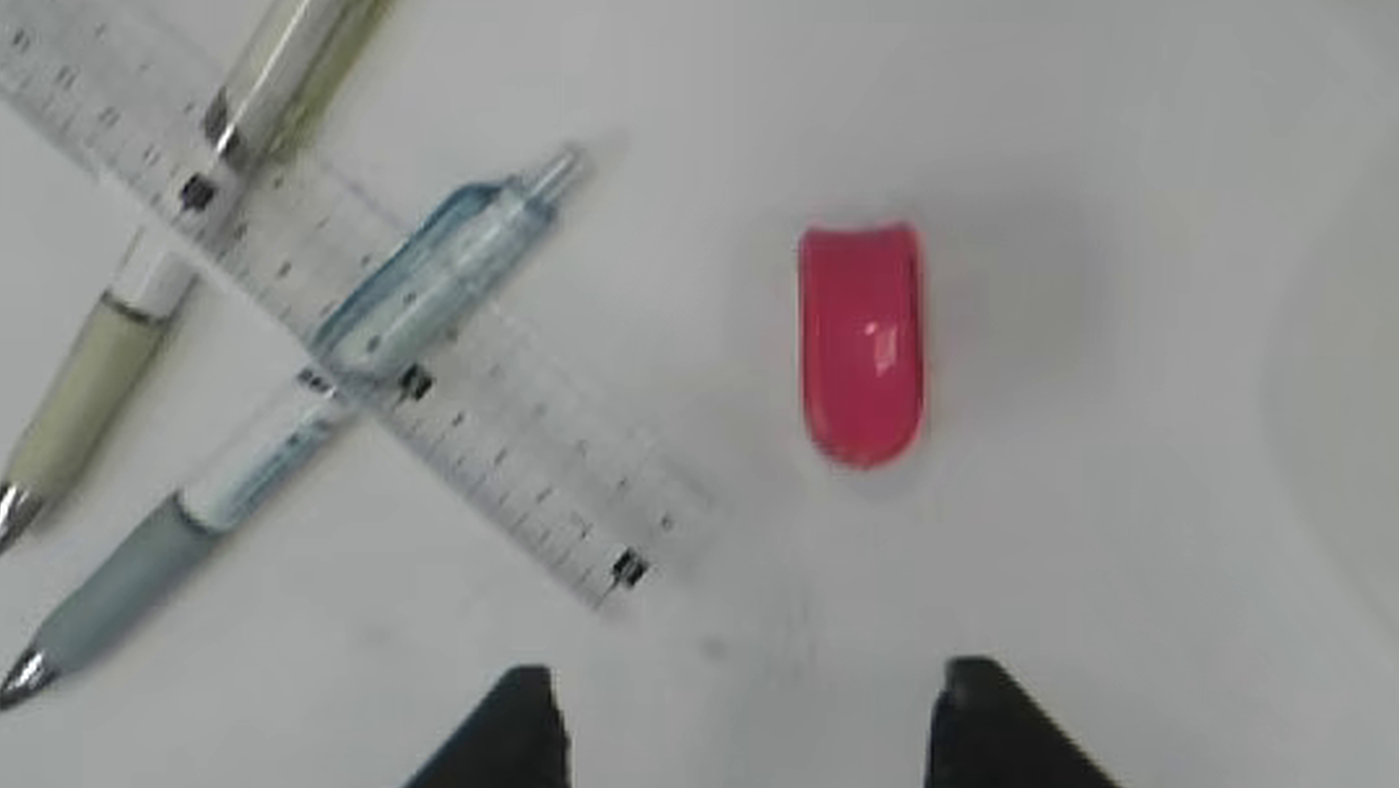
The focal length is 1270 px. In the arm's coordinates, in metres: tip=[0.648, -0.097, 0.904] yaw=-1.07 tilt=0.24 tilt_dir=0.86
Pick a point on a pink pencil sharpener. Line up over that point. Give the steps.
Pink pencil sharpener: at (862, 344)
Where the gripper would land: (784, 447)
Gap right in the picture: about 0.012 m
Gap up in the picture: about 0.023 m
Picture right, in the arm's axes = (cos(yaw), sin(yaw)) = (cos(-1.07), sin(-1.07)) = (0.480, -0.877)
Picture up, in the arm's axes = (-sin(yaw), cos(yaw)) = (0.877, 0.480)
Move = gap right * picture right + gap up * picture up = 0.012 * (0.480, -0.877) + 0.023 * (0.877, 0.480) = (0.026, 0.001) m
New position = tip + move = (0.648, -0.097) + (0.026, 0.001) = (0.674, -0.096) m
Distance to move = sqrt(0.026^2 + 0.001^2) = 0.026 m
Already lined up (within 0.02 m)? 0.026 >= 0.02, so no
